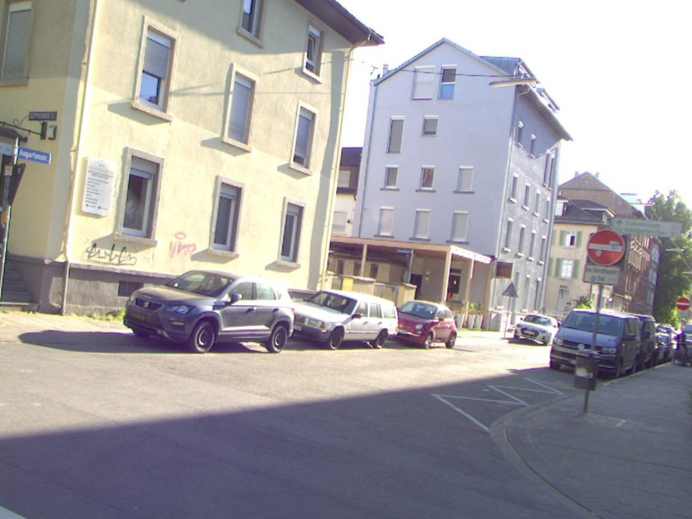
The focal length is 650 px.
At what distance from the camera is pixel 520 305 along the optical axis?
44.8m

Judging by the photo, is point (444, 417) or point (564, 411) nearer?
point (444, 417)

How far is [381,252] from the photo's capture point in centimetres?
3911

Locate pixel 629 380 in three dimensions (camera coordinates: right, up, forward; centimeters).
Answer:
(801, -336, 1985)

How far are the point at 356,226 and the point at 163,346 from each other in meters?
30.7

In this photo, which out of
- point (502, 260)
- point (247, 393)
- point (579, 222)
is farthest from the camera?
point (579, 222)

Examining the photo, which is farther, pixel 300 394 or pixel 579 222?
pixel 579 222

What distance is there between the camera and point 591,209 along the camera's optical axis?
7006cm

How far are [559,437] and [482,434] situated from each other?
113cm

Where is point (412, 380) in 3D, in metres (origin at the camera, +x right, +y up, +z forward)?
(1.30, -2.32, 13.22)

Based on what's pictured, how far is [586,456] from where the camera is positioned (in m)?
8.20

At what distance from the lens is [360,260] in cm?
3917

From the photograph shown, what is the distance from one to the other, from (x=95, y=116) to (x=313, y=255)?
9928 mm

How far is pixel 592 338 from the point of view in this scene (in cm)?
2032

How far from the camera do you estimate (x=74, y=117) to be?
1340cm

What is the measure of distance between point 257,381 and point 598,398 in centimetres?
806

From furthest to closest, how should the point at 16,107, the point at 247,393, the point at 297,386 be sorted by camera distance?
the point at 16,107 → the point at 297,386 → the point at 247,393

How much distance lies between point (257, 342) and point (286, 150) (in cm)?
818

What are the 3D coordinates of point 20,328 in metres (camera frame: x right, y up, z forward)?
(-5.95, -1.21, 11.20)

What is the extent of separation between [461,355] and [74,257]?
13246 mm

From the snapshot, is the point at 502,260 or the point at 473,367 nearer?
the point at 473,367

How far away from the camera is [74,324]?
1293 centimetres

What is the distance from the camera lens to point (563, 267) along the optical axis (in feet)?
219
